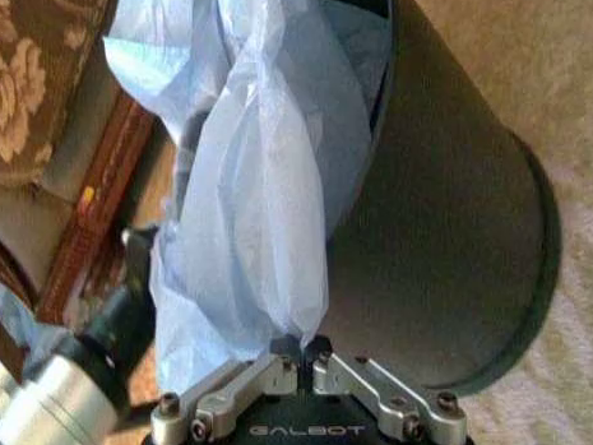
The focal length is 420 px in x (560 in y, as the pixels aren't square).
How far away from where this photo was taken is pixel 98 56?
0.81 meters

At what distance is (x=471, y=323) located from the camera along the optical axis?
322mm

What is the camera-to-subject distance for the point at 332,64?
0.24 meters

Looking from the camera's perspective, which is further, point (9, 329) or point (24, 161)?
point (9, 329)

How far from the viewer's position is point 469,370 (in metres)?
0.37

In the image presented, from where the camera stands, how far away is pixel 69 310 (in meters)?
1.01

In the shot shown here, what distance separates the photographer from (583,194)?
36.7 centimetres

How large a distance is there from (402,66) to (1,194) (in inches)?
36.18

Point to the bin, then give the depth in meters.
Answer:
[446,219], 0.257 meters

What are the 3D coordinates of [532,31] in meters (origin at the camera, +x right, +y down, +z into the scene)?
(0.239, -0.146, 0.433)

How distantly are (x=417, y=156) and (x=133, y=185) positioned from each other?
91.3 cm

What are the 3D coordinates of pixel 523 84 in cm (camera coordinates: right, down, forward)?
(22.7, -10.4, 42.8)

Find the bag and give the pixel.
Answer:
(242, 154)

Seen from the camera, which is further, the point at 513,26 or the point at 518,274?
the point at 513,26

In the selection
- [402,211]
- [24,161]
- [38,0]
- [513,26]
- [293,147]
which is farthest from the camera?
[24,161]

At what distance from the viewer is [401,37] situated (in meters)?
0.21

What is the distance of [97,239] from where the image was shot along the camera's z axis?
0.97 meters

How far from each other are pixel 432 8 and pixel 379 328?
0.38 m

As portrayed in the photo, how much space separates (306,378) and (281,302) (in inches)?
1.12
